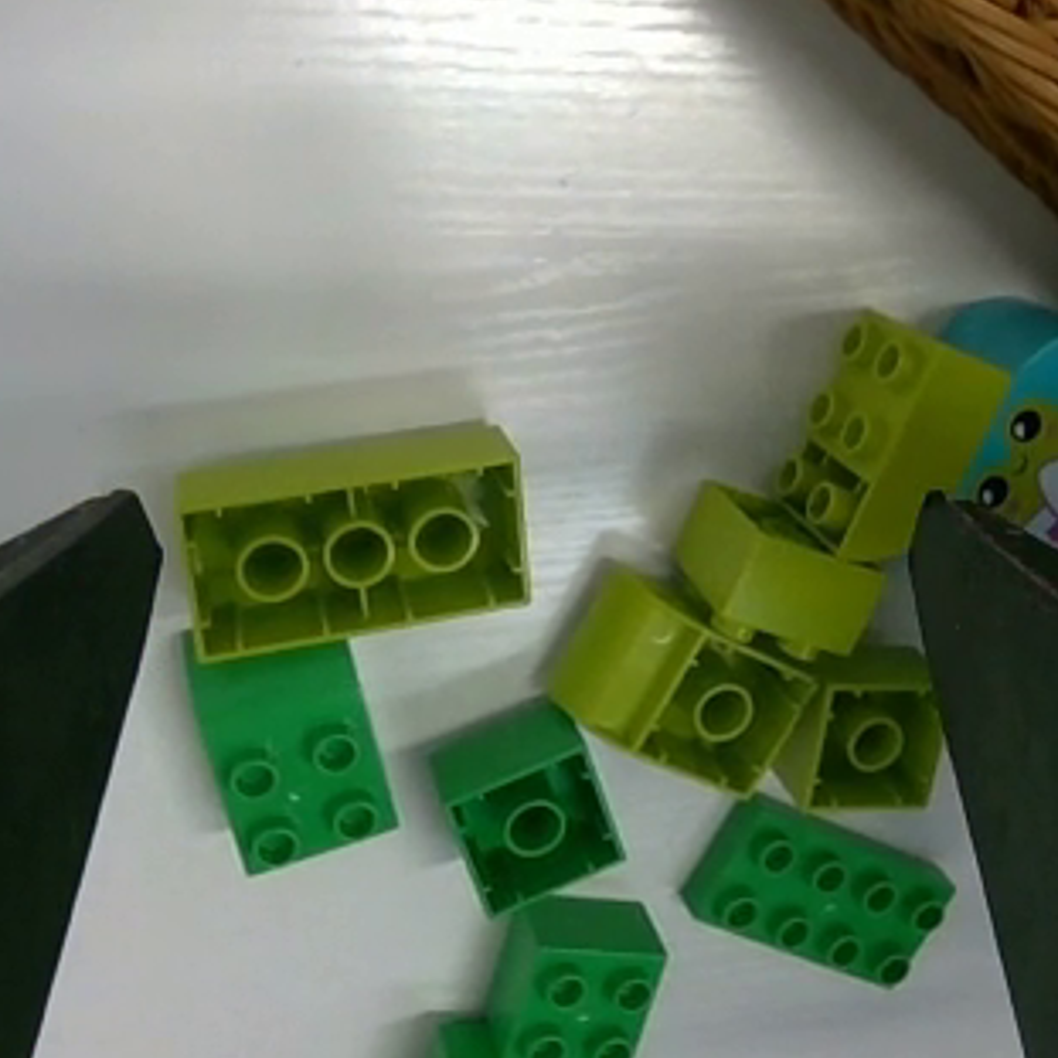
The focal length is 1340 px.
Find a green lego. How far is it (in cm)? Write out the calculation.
Position in the image: (365, 535)
Opposite edges: (187, 569), (521, 508)
Apparent size = sqrt((521 - 187)**2 + (569 - 508)**2) = 340 px
Physical size ~ 6.3 cm
Depth = focal length * physical size / apparent size = 1340 * 6.3 / 340 = 24.8 cm
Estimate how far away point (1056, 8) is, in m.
0.218
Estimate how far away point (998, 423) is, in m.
0.271
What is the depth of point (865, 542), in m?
0.270
